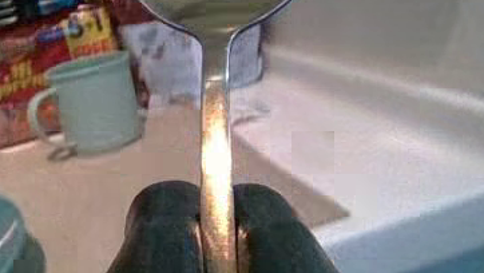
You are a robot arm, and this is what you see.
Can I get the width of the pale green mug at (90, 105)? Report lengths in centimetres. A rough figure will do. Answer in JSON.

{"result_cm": 10}

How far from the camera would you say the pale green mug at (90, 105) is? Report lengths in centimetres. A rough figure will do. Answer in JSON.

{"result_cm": 48}

